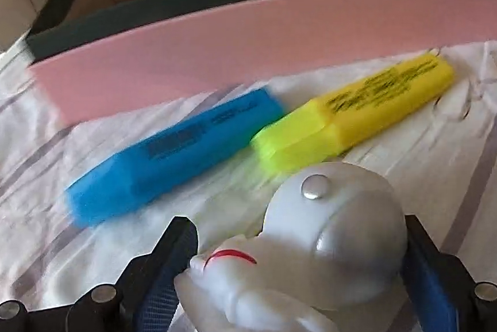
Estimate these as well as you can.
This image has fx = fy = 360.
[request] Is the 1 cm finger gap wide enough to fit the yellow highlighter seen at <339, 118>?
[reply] No.
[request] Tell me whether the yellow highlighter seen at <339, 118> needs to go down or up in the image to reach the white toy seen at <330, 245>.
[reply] Down.
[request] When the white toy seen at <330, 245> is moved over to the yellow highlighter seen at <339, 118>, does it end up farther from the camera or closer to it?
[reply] Farther.
